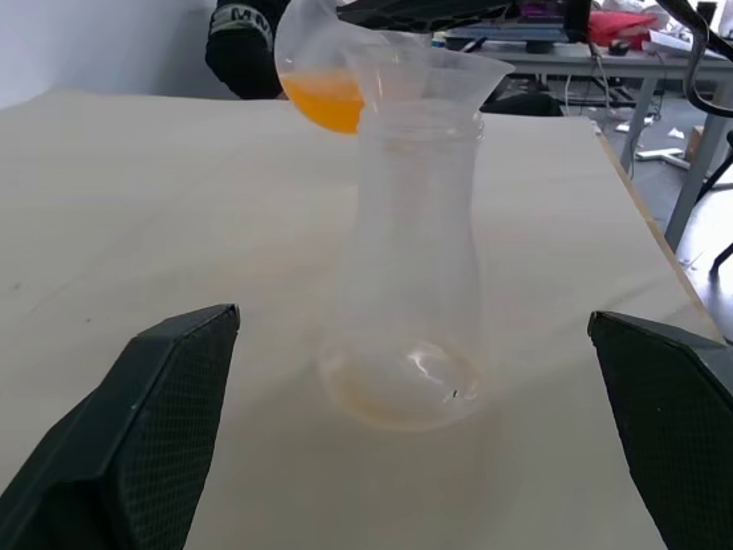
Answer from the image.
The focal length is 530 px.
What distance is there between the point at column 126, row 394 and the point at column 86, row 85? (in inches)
36.3 inches
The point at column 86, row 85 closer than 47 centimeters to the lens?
no
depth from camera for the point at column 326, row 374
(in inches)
10.3 inches
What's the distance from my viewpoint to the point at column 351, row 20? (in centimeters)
24.0 centimeters
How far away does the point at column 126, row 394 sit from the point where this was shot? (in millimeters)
64 millimeters
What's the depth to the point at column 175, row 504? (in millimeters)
70 millimeters
